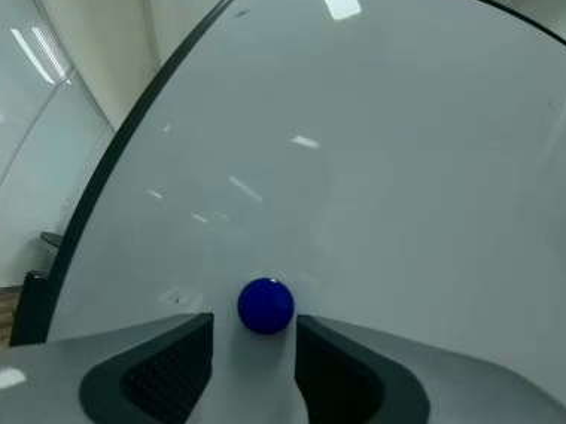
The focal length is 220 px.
Q1. open gripper how much for the magnet? I need it in cm. Tell me briefly.
A1. Best guess: 3.0 centimetres.

Q2. Depth of the magnet from the viewer? I need it in cm. Tell me briefly.
A2. Looks like 11.1 centimetres.

